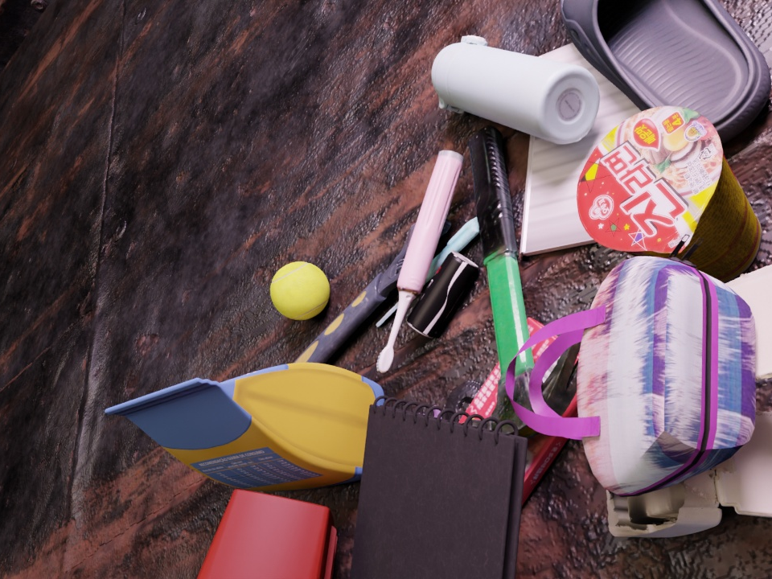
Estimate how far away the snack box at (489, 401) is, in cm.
59.6
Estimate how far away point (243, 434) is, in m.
0.634
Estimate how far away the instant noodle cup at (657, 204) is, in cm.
50.5
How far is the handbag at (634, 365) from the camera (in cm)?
45.2
